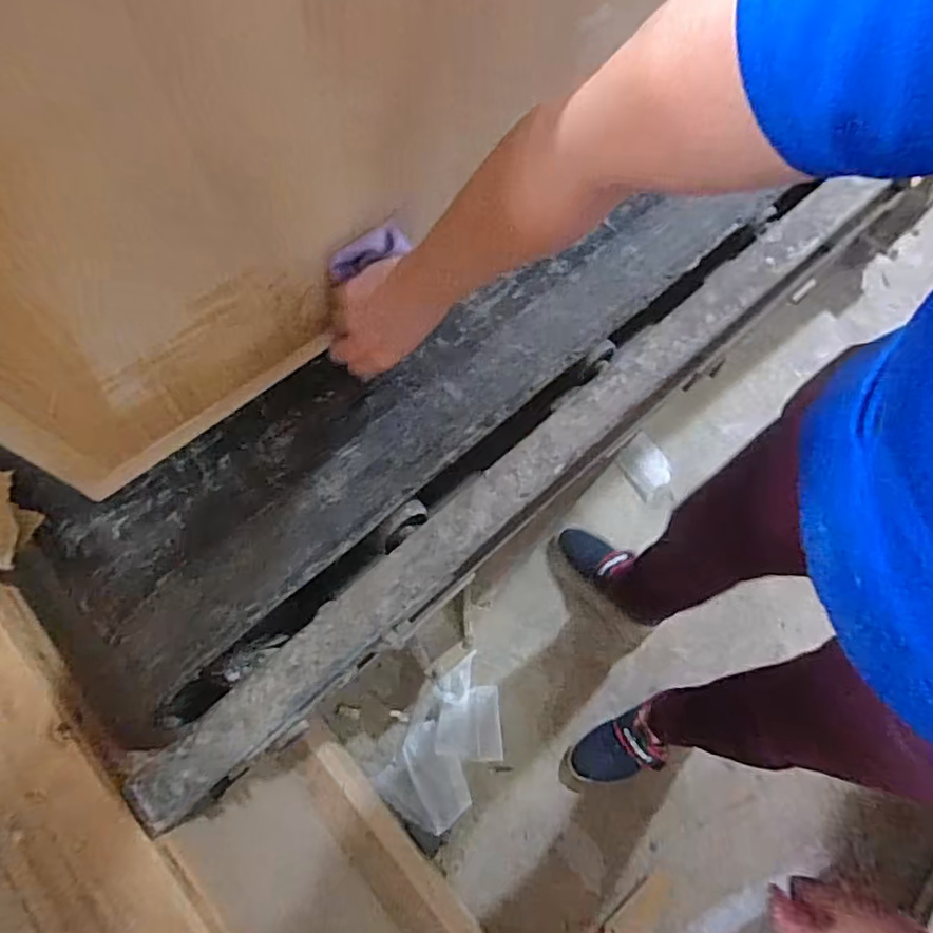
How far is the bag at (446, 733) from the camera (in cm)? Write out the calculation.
Endpoints: (494, 685), (400, 816)
Real size: about 28.7 cm
Apparent size = sqrt((494 - 400)^2 + (816 - 685)^2) = 161 px
Focal length: about 640 px
Depth = focal length * real size / apparent size = 640 * 28.7 / 161 = 114.1 cm
